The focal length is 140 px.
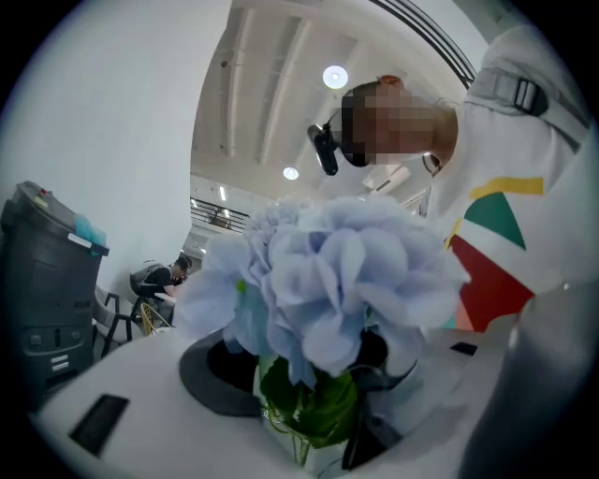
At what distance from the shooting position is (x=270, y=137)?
179.24 inches

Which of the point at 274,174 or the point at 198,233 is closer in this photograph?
the point at 198,233

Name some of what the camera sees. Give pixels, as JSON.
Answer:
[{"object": "blooms", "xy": [327, 281]}]

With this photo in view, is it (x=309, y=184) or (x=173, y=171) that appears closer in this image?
(x=173, y=171)

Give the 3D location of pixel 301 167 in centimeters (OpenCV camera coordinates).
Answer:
(12.3, -305.9, 554.9)

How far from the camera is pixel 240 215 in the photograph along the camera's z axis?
18.038 feet

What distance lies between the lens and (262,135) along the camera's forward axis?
444.6 centimetres

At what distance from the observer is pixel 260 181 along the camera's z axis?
5.73 metres

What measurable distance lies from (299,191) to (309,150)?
1.91 metres

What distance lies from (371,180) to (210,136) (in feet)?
21.24

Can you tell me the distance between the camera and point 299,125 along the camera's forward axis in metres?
4.04

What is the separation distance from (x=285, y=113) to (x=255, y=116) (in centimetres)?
103.5

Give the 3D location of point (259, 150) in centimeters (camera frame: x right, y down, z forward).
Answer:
(-158.0, -366.6, 504.2)

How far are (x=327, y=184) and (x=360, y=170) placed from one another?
5.276 feet

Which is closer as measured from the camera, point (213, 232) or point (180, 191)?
point (180, 191)

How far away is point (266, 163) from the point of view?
18.559 ft

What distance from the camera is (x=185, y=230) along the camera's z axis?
2519 millimetres

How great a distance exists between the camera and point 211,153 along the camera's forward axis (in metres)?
4.95
